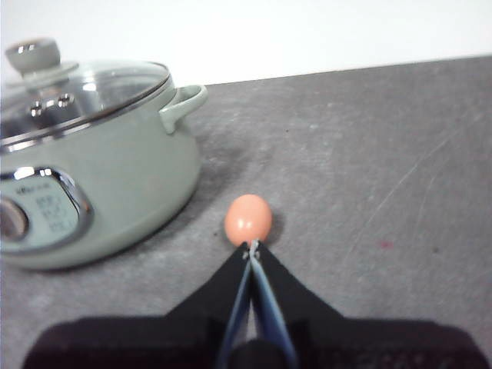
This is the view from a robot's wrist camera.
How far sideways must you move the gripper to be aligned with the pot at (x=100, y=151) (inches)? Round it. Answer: 5 inches left
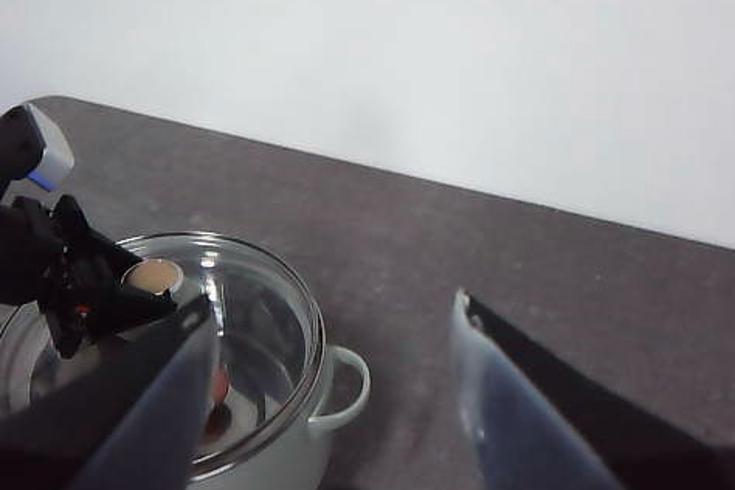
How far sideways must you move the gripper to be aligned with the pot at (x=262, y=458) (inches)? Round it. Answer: 2 inches left
